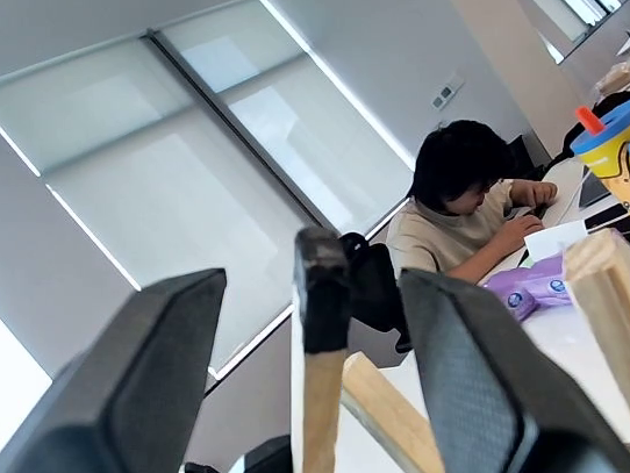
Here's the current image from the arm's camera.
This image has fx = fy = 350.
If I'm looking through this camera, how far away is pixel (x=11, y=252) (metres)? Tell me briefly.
From the lens, pixel (x=11, y=252) is about 1.493 m away.
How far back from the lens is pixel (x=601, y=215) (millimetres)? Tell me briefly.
Along the camera's viewing axis, pixel (x=601, y=215) is 730 mm out.
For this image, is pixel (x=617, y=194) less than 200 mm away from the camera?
no
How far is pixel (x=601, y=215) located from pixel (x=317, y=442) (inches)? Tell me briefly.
The distance of pixel (x=601, y=215) from pixel (x=317, y=442) is about 33.7 in.
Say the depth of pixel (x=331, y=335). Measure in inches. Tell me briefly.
The depth of pixel (x=331, y=335) is 3.1 in.
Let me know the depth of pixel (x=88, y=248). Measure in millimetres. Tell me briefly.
From where the picture was taken, pixel (x=88, y=248) is about 1622 mm away.
